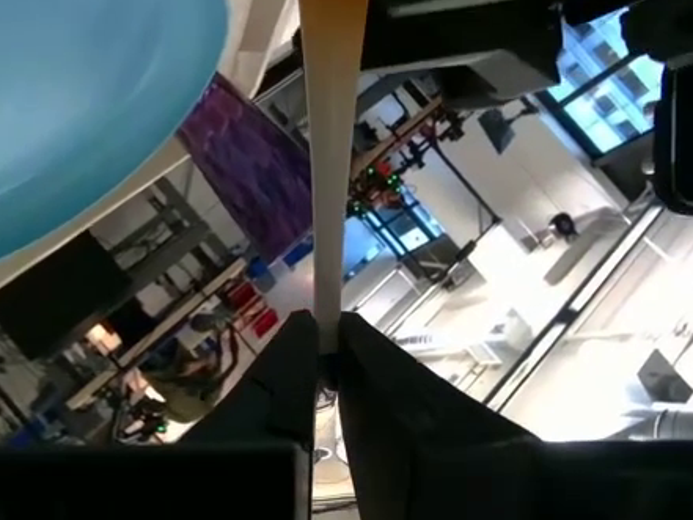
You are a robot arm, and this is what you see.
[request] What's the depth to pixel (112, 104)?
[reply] Around 31.9 centimeters
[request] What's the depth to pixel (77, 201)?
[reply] Around 36.6 centimeters
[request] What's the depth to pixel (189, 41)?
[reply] Around 29.3 centimeters
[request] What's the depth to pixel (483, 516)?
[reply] Around 4.7 centimeters
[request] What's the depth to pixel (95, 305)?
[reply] Around 245.6 centimeters
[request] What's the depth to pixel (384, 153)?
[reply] Around 329.5 centimeters
